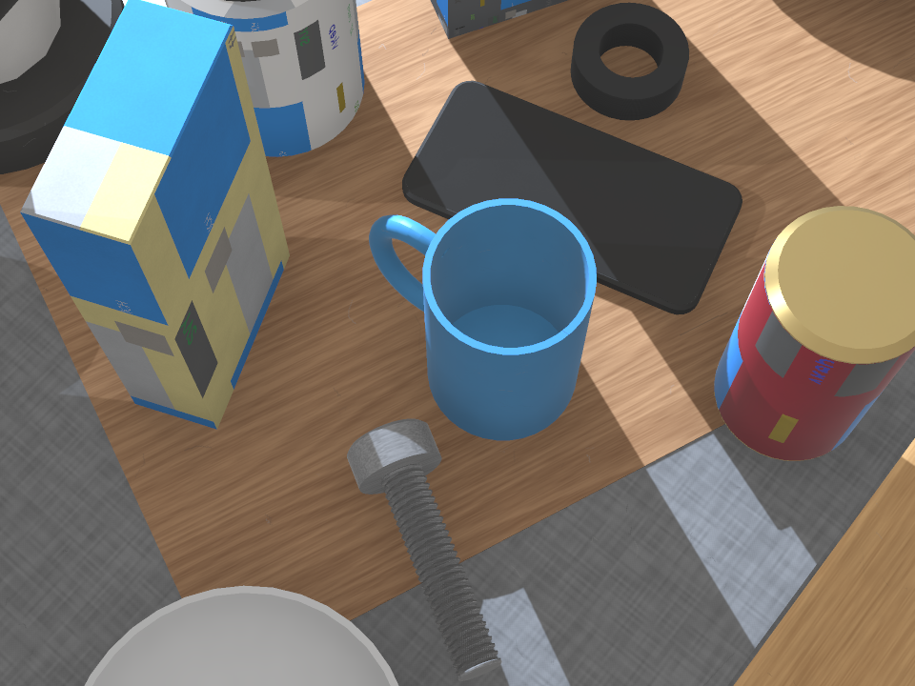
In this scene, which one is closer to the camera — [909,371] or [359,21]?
[909,371]

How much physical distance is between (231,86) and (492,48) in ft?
0.750

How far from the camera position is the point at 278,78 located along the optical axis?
24.29 inches

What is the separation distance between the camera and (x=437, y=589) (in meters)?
0.571

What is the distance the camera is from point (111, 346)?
0.566m

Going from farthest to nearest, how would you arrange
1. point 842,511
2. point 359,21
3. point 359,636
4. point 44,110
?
point 359,21, point 44,110, point 842,511, point 359,636

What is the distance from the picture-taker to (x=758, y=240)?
26.19 inches

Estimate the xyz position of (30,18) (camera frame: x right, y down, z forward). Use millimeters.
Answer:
(-197, -150, 641)

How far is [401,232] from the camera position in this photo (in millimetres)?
571

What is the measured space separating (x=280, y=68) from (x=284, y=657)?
0.833ft

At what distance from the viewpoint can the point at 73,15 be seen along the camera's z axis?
675 mm

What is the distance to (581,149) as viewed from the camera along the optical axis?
67.6 cm

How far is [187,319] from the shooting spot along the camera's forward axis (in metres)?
0.540

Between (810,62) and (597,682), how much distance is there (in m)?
0.332

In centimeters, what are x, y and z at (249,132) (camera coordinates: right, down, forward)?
(-8.2, -8.3, 54.8)

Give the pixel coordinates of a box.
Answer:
(165,211)

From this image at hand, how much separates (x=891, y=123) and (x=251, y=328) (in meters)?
0.331
